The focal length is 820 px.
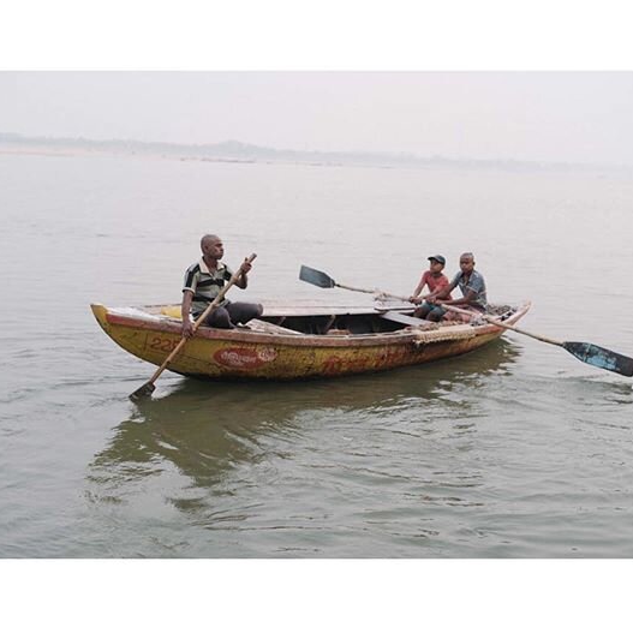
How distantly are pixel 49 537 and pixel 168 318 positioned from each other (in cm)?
244

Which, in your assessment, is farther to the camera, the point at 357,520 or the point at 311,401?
the point at 311,401

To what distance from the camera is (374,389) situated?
7.83 m

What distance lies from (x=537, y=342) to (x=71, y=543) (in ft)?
23.3

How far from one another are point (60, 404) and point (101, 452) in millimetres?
1096

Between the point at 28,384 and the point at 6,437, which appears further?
the point at 28,384

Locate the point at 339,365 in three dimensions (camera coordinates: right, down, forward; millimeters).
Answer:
(215, 464, 7763)

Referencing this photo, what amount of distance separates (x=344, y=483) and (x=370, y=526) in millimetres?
611

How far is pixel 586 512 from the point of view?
18.1 feet

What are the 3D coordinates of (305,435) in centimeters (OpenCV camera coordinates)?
(-9, 95, 657)

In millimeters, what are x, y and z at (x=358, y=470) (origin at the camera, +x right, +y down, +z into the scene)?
(303, 1110, 5948)

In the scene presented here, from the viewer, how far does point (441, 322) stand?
913cm

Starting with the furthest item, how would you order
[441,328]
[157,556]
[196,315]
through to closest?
[441,328], [196,315], [157,556]

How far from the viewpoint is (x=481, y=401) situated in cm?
776

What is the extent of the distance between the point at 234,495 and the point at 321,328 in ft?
11.8

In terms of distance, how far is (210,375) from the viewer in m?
7.29

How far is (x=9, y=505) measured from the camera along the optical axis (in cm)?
518

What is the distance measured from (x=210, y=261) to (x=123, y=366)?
1.73m

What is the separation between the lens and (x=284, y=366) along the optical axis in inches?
293

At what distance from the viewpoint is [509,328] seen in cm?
878

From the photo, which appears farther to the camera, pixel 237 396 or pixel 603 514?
pixel 237 396

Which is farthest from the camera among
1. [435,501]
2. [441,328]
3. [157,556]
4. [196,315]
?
[441,328]

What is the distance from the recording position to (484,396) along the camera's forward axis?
312 inches
